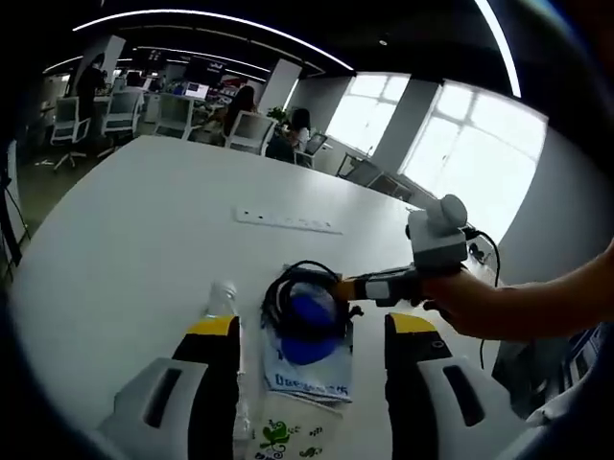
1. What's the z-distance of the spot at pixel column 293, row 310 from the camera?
25.0 centimetres.
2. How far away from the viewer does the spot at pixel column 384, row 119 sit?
305.1 centimetres.
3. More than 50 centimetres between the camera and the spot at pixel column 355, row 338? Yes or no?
No.
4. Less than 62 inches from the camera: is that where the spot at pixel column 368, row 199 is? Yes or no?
Yes.
